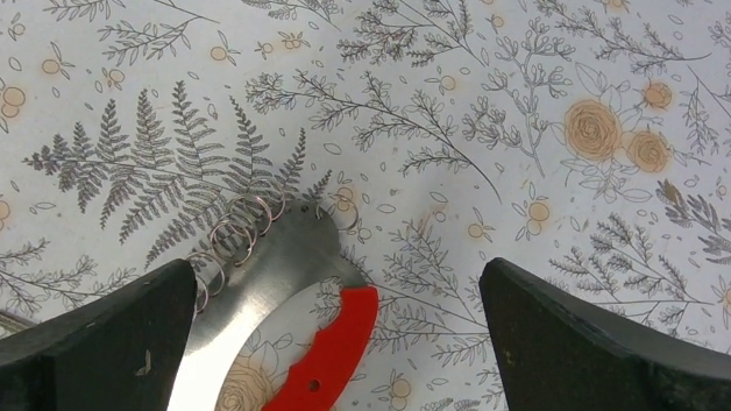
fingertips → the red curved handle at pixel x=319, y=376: 13.3 centimetres
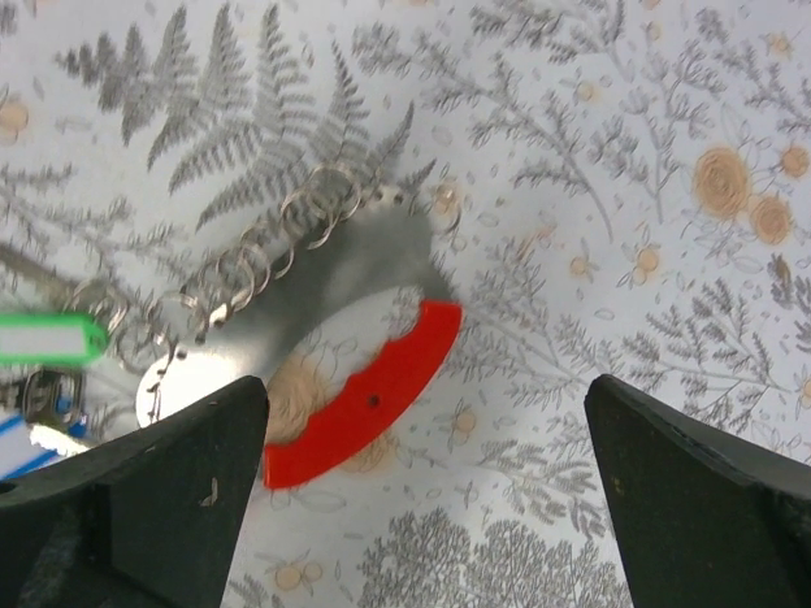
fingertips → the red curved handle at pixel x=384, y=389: 11.1 centimetres
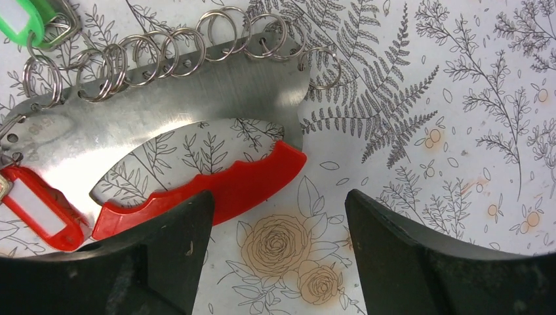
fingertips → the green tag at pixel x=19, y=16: 13.9 centimetres
